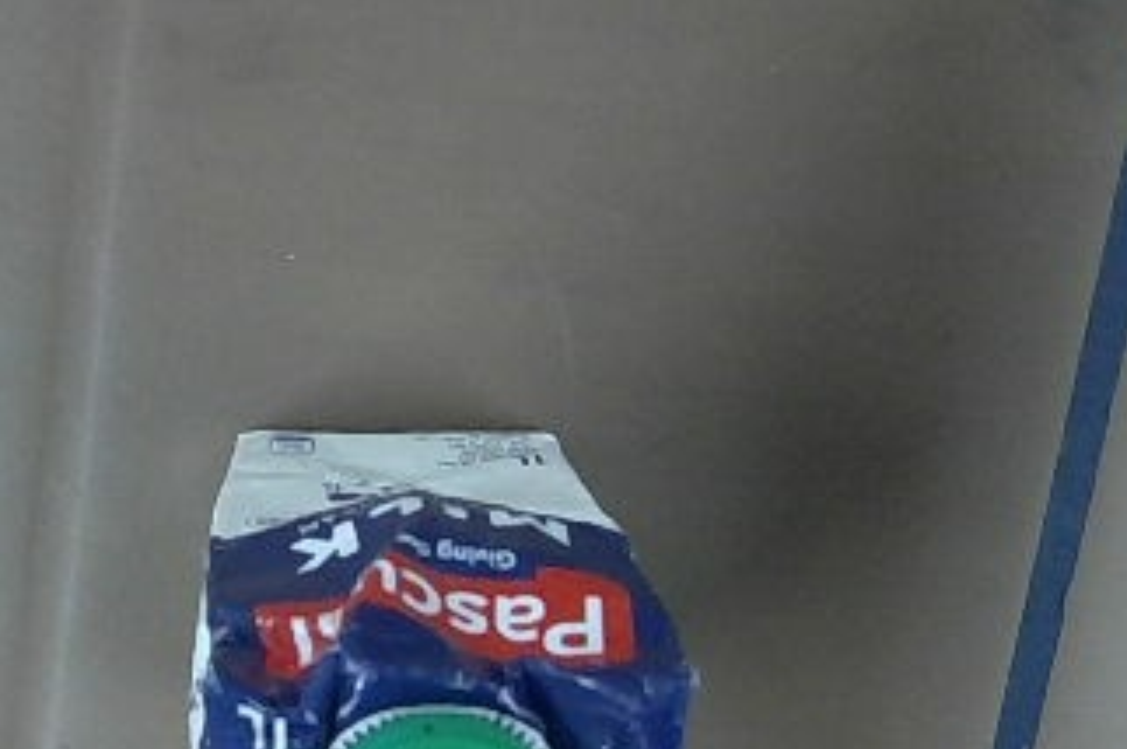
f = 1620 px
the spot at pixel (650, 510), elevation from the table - 0.0 centimeters
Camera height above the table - 37.4 centimeters
